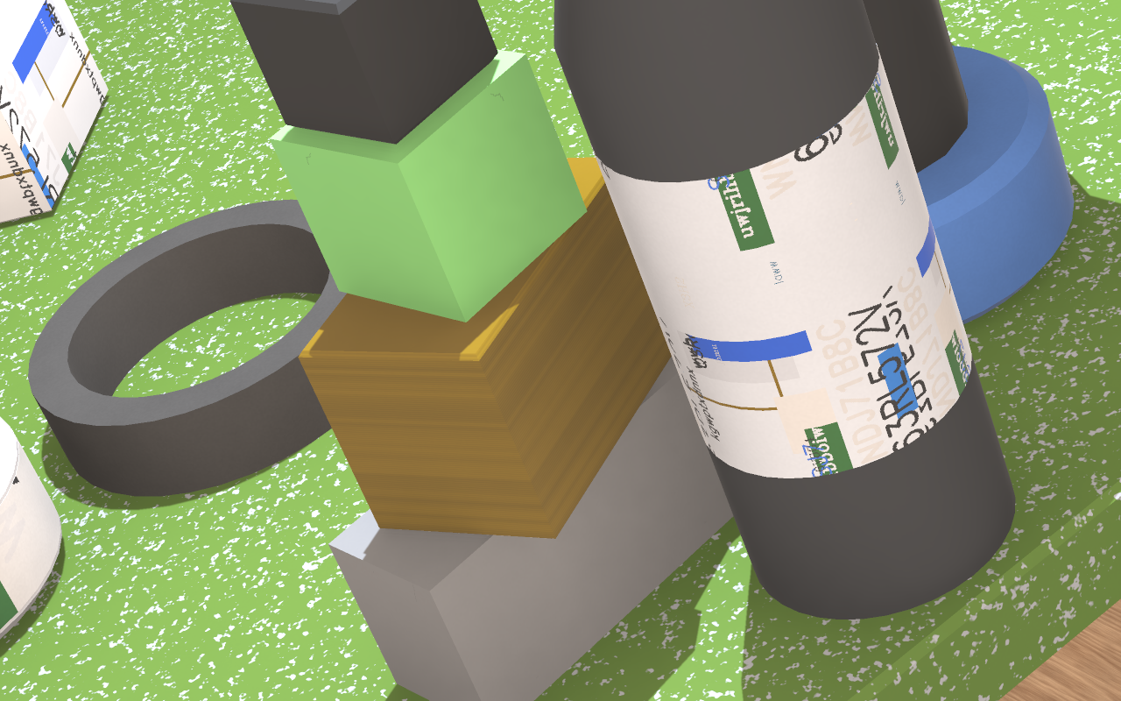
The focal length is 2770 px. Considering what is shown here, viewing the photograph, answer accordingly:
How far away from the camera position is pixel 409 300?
0.571 metres

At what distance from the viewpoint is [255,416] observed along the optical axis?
707 millimetres

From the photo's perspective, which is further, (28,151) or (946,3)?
(28,151)

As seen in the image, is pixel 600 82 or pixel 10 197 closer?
pixel 600 82

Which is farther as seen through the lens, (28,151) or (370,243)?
(28,151)

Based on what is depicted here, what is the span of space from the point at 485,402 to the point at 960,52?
0.201 meters

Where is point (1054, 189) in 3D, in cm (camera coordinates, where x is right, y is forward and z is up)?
(11.9, 66.6, 3.9)

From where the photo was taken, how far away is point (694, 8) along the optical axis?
1.680 ft

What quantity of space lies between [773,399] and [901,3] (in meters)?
0.125

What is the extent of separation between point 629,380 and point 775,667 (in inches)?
2.72

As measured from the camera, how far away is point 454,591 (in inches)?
22.90

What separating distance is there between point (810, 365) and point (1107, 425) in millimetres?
97

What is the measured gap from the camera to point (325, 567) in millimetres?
670

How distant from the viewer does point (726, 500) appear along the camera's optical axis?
24.84 inches

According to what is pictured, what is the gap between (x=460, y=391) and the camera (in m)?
0.558

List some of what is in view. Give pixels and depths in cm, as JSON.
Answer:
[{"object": "block", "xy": [496, 386], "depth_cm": 55.5}]

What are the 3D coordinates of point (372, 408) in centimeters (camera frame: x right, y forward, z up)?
(-3.9, 57.4, -1.2)

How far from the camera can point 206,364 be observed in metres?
0.766
